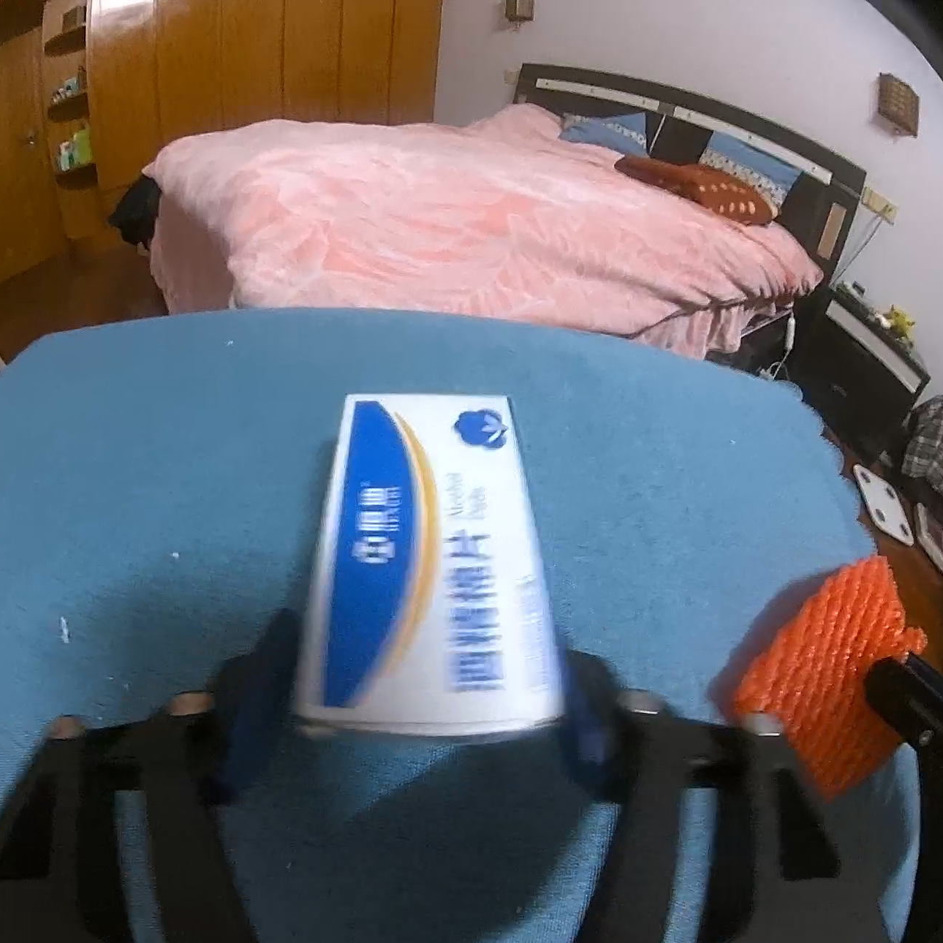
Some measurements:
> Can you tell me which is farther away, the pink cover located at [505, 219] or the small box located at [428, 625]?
the pink cover
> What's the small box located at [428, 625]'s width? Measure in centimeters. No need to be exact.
5 centimeters
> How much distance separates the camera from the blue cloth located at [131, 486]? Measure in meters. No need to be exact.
0.16 meters
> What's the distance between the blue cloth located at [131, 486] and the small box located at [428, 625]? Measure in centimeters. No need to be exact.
14 centimeters
